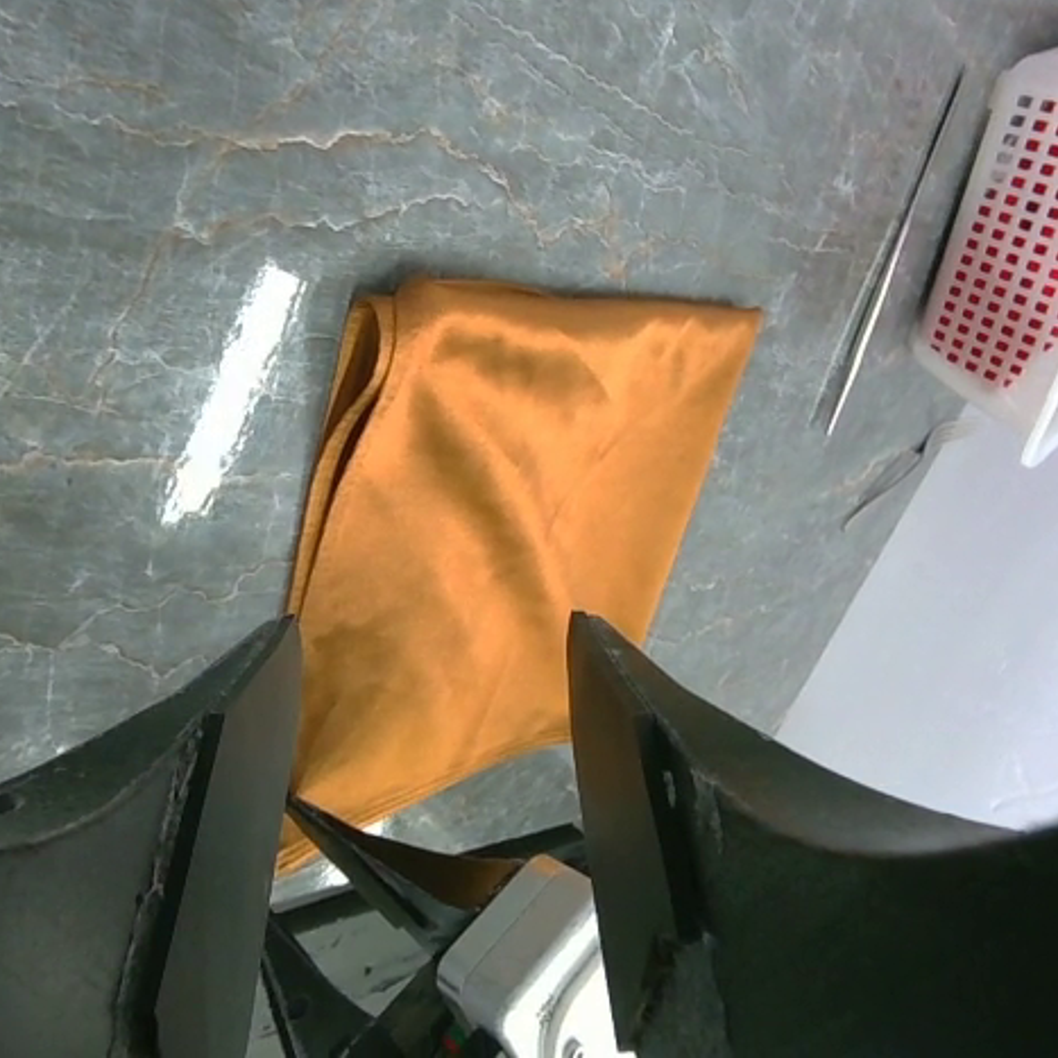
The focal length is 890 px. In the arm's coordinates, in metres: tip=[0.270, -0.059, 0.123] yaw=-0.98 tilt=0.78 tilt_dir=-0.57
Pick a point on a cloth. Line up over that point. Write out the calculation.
Cloth: pixel (522, 436)
Going straight down, the gripper lands at: (116, 398)
Gap right in the image ≈ 0.148 m
Gap up in the image ≈ -0.064 m
Image right, in the arm's axes = (cos(yaw), sin(yaw)) = (cos(-0.98), sin(-0.98)) = (0.557, -0.830)
Image up, in the arm's axes = (-sin(yaw), cos(yaw)) = (0.830, 0.557)
Move = gap right × image right + gap up × image up = 0.148 × (0.557, -0.830) + (-0.064) × (0.830, 0.557) = (0.029, -0.158) m
New position = tip + move = (0.270, -0.059) + (0.029, -0.158) = (0.299, -0.217) m
Length of the move = √(0.029² + (-0.158)²) = 0.161 m
Already lined up (within 0.02 m)? 0.161 ≥ 0.02, so no
